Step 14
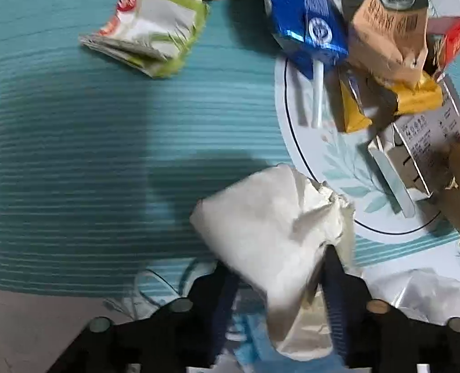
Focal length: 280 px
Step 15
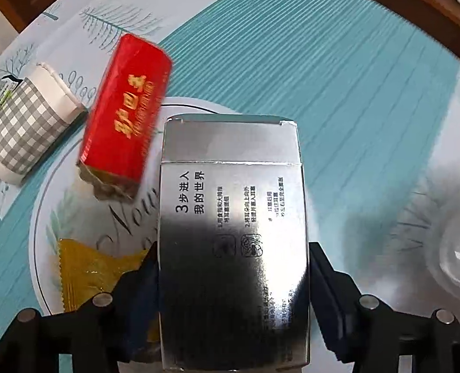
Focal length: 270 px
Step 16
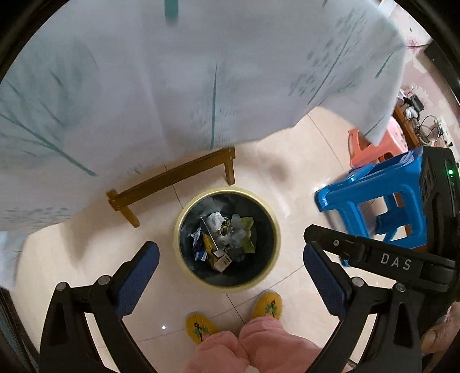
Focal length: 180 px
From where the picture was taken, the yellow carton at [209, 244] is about 48.5 cm away.
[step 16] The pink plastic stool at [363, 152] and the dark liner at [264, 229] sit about 73.8 cm from each other.
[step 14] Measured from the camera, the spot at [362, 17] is 12.3 cm away.
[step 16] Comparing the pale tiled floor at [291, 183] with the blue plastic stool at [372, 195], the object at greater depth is the pale tiled floor.
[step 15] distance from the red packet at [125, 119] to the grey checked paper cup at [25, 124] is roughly 8.2 cm
